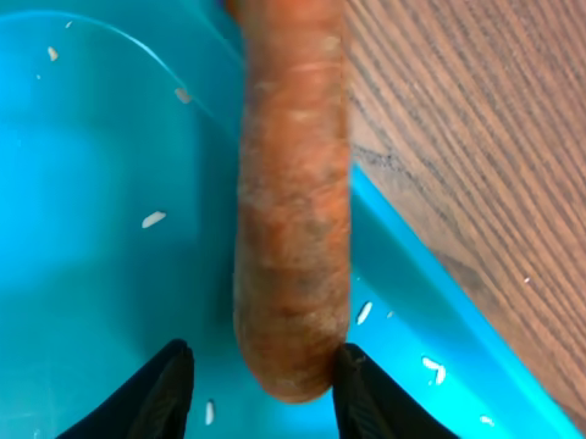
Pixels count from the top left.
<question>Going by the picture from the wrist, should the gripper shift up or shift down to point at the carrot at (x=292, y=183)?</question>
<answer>up</answer>
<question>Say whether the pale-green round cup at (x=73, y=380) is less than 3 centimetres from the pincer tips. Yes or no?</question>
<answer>No pale-green round cup in view, so I can't say.</answer>
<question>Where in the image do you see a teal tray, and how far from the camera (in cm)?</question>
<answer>(x=17, y=220), 9.5 centimetres</answer>
